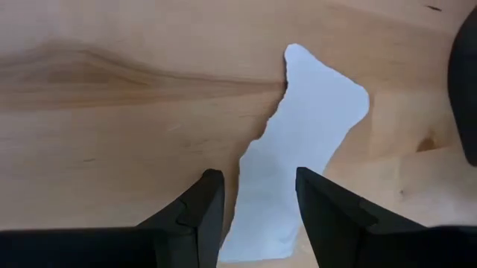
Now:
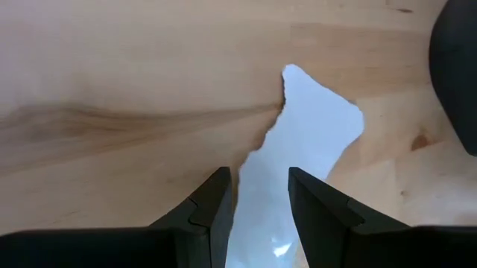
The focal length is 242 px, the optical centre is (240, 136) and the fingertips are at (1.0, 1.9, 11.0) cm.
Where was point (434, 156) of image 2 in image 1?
[437, 161]
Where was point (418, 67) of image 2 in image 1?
[438, 67]
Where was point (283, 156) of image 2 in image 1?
[284, 146]
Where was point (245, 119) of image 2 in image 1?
[250, 96]
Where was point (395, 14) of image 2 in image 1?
[424, 10]
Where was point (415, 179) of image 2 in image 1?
[415, 180]
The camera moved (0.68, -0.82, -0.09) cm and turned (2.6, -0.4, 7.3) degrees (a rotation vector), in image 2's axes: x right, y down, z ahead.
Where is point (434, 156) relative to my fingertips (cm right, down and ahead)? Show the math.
Same point in image 1: (437, 161)
Lens distortion: small
With the camera's turn undone = (437, 161) rotated by (-2.6, 0.4, -7.3) degrees = (443, 147)
Shift in x = 443 - 434 = 9 px, too small to triangulate
Depth ~ 19.6 cm
Right of the camera ~ 15.9 cm
Down from the camera ~ 1.7 cm
From the fingertips = (right, down, depth) - fingertips = (15.9, 1.7, 19.6) - (1.0, 1.9, 11.0) = (14.9, -0.2, 8.6) cm
If I closed now, would that point be between the fingertips? no
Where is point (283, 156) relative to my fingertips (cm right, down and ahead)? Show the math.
Same point in image 1: (284, 146)
Lens distortion: small
With the camera's turn undone = (284, 146) rotated by (-2.6, 0.4, -7.3) degrees = (287, 151)
Shift in y = 151 - 156 = -5 px, too small to triangulate
Depth ~ 12.5 cm
Right of the camera = (x - centre x) * depth / focal length = (283 - 240) * 12.5 / 242 = 2.2 cm
Down from the camera = (y - centre y) * depth / focal length = (156 - 136) * 12.5 / 242 = 1.0 cm
From the fingertips = (right, down, depth) - fingertips = (2.2, 1.0, 12.5) - (1.0, 1.9, 11.0) = (1.2, -0.9, 1.5) cm
If I closed now, would that point be between the fingertips? no
